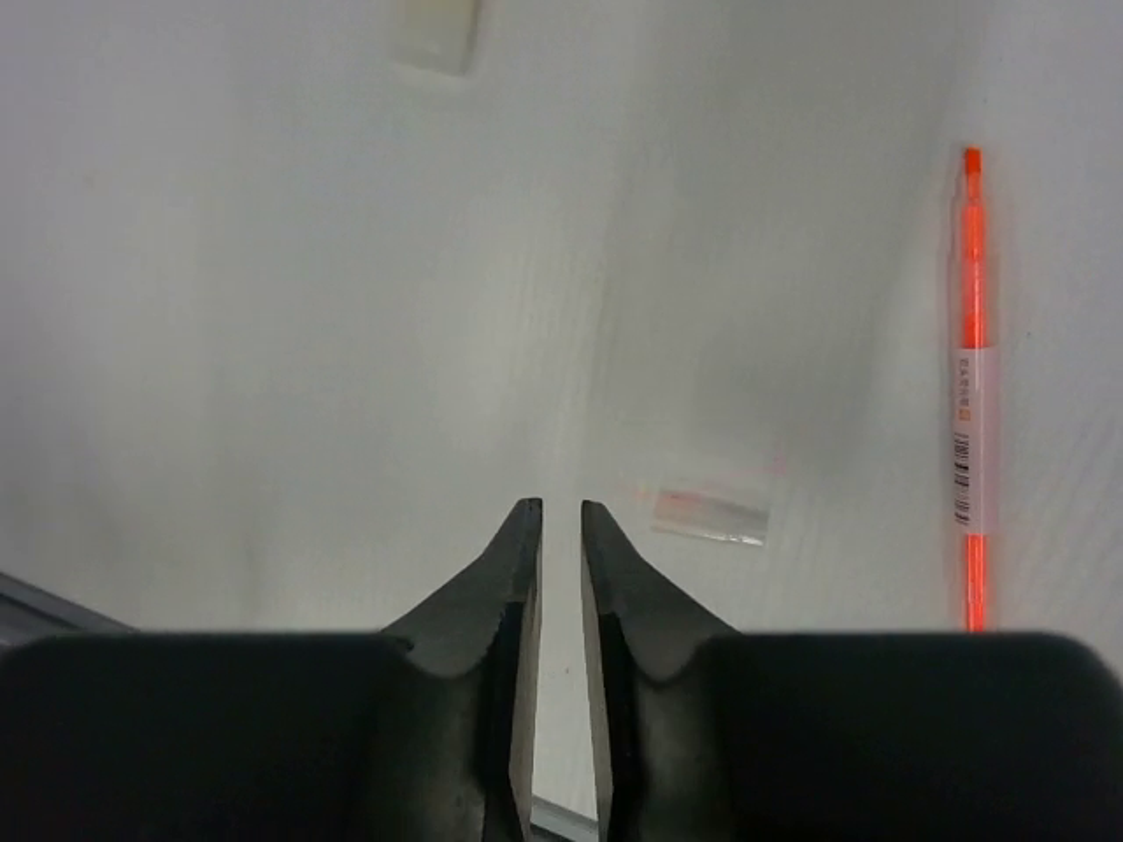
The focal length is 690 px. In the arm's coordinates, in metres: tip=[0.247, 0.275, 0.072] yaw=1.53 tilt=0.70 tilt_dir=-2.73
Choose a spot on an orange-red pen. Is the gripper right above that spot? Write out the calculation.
Orange-red pen: at (976, 363)
Going straight down, the gripper lands at: (634, 443)
Offset right in the image ~ 0.086 m
Offset up in the image ~ 0.029 m
Image right, in the arm's axes = (cos(yaw), sin(yaw)) = (cos(1.53), sin(1.53)) = (0.041, 0.999)
Image up, in the arm's axes = (-sin(yaw), cos(yaw)) = (-0.999, 0.041)
Move = offset right * image right + offset up * image up = 0.086 * (0.041, 0.999) + 0.029 * (-0.999, 0.041) = (-0.025, 0.087) m
New position = tip + move = (0.247, 0.275) + (-0.025, 0.087) = (0.222, 0.362) m
Length of the move = sqrt((-0.025)**2 + 0.087**2) = 0.091 m
Lined up (within 0.02 m)? 0.091 >= 0.02, so no
